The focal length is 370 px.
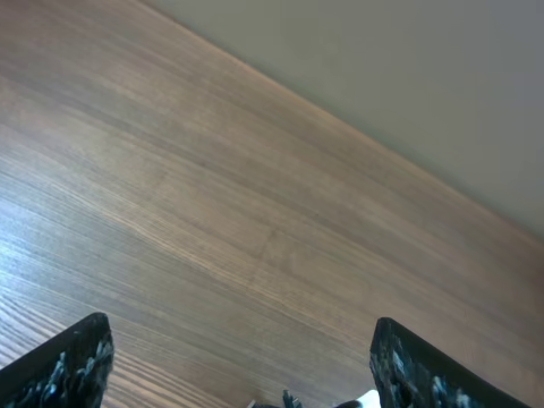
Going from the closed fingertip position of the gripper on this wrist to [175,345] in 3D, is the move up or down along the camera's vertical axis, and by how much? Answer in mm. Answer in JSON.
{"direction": "down", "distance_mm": 121}

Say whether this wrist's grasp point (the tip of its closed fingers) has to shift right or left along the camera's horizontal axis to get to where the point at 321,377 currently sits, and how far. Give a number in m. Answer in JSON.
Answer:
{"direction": "right", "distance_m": 0.067}

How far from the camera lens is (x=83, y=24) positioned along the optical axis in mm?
543

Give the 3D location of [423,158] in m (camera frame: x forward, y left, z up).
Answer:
(0.719, -0.287, 0.087)

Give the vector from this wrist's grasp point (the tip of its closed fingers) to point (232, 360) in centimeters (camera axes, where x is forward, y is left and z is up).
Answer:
(32.0, 3.7, -14.5)

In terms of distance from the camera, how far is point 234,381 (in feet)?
1.329

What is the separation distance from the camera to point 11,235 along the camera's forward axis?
0.374 m

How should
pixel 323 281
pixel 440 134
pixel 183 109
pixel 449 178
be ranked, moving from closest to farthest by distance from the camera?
pixel 323 281 < pixel 183 109 < pixel 440 134 < pixel 449 178

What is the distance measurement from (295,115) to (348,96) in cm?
10.4

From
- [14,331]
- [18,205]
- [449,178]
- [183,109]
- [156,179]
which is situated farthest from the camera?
[449,178]

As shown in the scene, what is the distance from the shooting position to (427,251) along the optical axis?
0.628 meters

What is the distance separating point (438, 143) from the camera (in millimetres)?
686

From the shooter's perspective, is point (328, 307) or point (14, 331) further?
point (328, 307)

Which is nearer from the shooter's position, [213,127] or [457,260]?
[213,127]

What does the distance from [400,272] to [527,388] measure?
26.0 centimetres

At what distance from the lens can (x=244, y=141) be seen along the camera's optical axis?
56.9cm

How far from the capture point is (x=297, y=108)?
0.654 m

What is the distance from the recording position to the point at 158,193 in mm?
469

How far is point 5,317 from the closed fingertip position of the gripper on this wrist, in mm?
360

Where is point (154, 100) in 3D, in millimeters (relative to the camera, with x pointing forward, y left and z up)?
(533, 174, 154)

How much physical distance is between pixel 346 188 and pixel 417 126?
186 mm

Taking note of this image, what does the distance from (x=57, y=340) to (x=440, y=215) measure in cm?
70.3

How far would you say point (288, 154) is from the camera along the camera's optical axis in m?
0.596

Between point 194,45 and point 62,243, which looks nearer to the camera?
point 62,243

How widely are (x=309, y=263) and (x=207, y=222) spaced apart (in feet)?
0.504

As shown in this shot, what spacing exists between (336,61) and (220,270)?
39.6cm

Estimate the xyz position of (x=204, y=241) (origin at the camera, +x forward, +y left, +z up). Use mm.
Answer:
(465, 87, -48)
